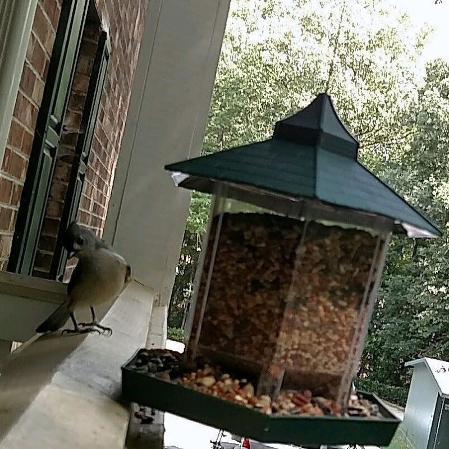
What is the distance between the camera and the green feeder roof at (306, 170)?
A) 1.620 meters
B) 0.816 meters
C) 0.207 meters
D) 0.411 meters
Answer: B
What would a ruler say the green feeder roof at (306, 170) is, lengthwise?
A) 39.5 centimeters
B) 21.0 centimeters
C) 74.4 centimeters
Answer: B
